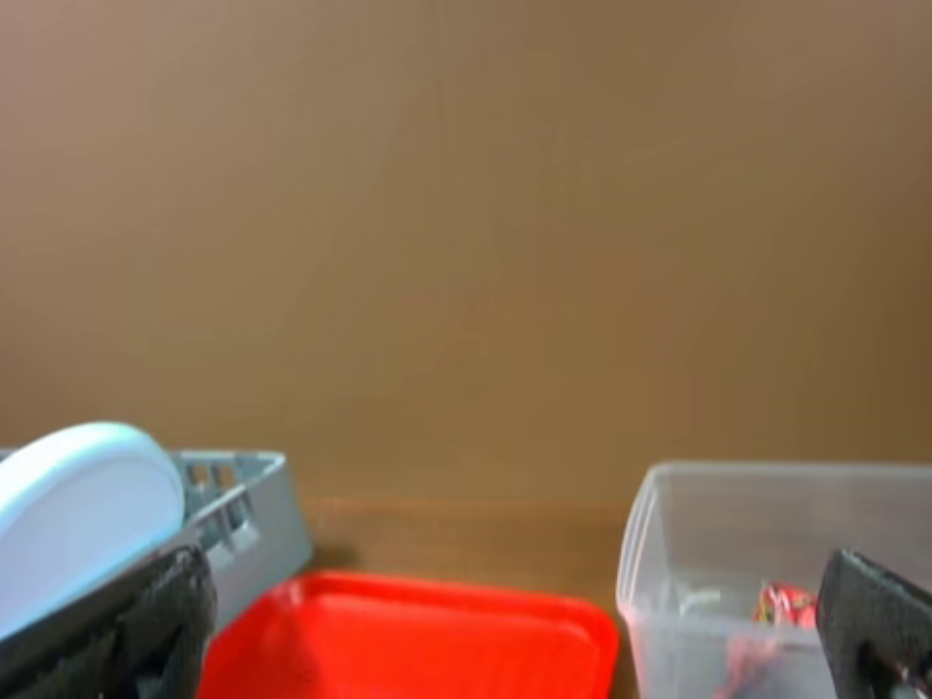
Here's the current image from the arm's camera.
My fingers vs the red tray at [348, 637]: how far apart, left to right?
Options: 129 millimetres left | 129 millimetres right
129 millimetres left
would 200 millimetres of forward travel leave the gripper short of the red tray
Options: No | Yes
Yes
